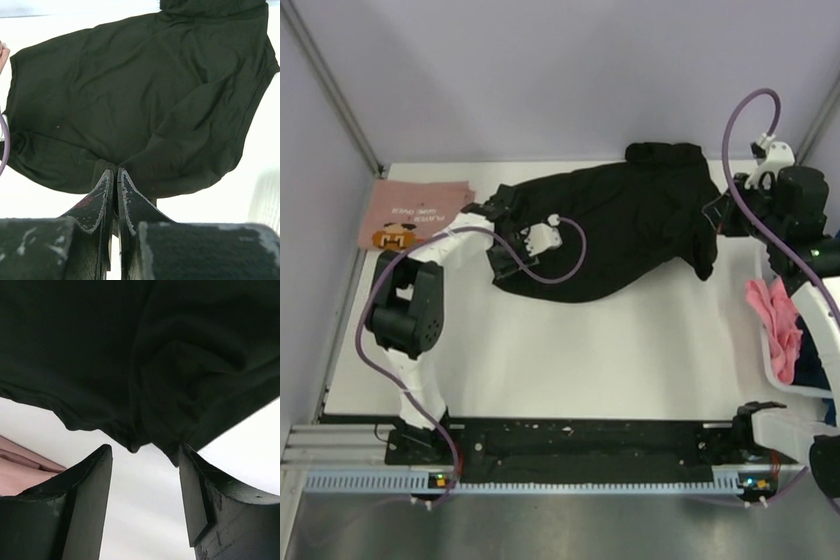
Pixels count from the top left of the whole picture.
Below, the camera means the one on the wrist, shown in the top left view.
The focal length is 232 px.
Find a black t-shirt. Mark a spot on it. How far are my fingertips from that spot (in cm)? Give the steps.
Where the fingertips would meet: pixel (116, 174), depth ≈ 14.9 cm
Black t-shirt: pixel (140, 88), depth ≈ 48.4 cm
Forward = object depth - fingertip depth = 48.4 - 14.9 = 33.5 cm
Right of the fingertips ≈ 4.1 cm
Down from the fingertips ≈ -13.5 cm
Distance = sqrt(forward^2 + right^2 + down^2) = sqrt(33.5^2 + 4.1^2 + (-13.5)^2) = 36.3 cm
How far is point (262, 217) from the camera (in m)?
0.36
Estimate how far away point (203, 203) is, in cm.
39.0
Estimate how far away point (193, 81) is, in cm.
45.1
